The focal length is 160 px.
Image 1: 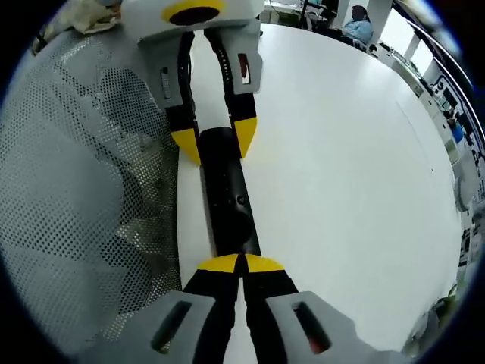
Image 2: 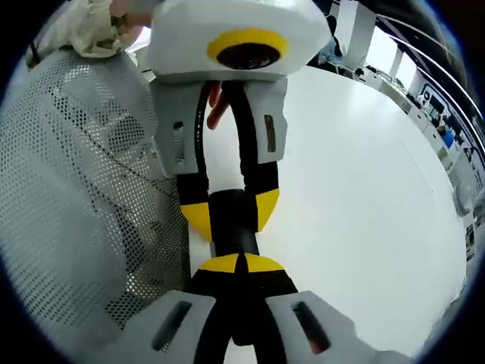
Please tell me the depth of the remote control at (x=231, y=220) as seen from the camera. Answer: About 5.7 in.
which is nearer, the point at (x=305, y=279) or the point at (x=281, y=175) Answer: The point at (x=305, y=279).
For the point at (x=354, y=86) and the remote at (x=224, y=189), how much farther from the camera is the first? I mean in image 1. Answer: About 4.1 in.
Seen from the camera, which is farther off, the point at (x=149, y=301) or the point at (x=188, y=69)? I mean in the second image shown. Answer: The point at (x=149, y=301).
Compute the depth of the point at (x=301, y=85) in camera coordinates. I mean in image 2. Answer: About 14.8 in.
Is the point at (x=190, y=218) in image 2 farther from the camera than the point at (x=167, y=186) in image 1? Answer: No.
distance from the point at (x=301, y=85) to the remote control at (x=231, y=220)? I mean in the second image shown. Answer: About 17.0 in.
